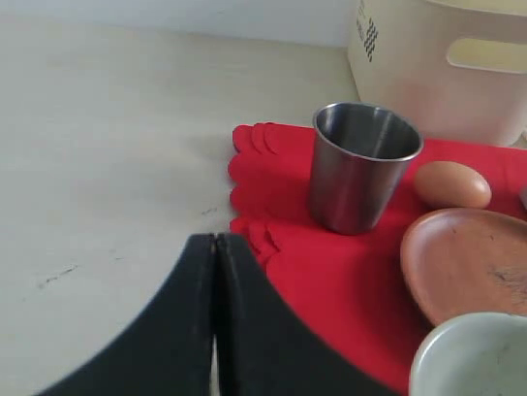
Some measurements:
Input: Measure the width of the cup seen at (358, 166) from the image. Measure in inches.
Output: roughly 2.6 inches
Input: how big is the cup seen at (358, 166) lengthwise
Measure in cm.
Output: roughly 10.1 centimetres
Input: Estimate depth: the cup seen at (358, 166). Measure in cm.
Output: roughly 31.9 centimetres
